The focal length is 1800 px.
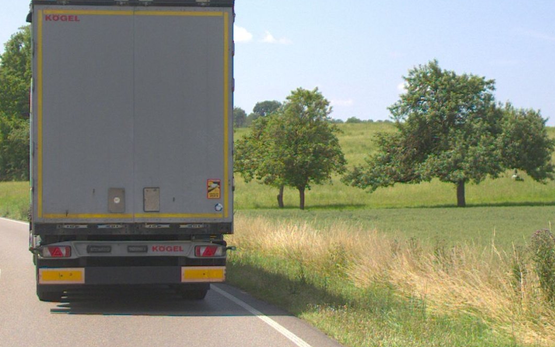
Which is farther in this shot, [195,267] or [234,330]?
[195,267]

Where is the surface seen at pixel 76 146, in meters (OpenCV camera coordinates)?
(-2.44, -0.32, 21.82)

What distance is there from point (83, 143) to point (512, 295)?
5682mm

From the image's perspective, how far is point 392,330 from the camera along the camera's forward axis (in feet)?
61.0

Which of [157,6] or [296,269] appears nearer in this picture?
[157,6]

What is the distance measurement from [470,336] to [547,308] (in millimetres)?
833

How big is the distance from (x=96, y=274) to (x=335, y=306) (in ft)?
9.97

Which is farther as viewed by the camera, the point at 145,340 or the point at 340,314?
the point at 340,314

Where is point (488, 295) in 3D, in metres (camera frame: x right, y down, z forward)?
(2.39, 1.37, 20.43)

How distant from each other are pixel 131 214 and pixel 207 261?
3.85ft

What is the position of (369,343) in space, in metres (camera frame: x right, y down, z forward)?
(0.92, 1.69, 18.06)

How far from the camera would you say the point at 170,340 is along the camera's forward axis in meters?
18.8

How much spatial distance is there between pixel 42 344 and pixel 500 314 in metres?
4.93

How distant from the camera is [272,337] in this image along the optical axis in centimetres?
1888

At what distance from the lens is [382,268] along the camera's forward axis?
2643 centimetres

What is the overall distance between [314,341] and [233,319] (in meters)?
3.28

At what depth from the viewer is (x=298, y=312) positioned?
22.9 m

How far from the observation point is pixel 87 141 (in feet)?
71.7

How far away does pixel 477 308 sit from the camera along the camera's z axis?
20.5 m

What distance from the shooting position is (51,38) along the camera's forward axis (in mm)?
21499

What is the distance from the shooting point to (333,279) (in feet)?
90.8

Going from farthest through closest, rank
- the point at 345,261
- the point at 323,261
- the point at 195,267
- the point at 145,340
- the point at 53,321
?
the point at 323,261 > the point at 345,261 > the point at 195,267 > the point at 53,321 > the point at 145,340

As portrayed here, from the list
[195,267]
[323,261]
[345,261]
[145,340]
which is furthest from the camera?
[323,261]
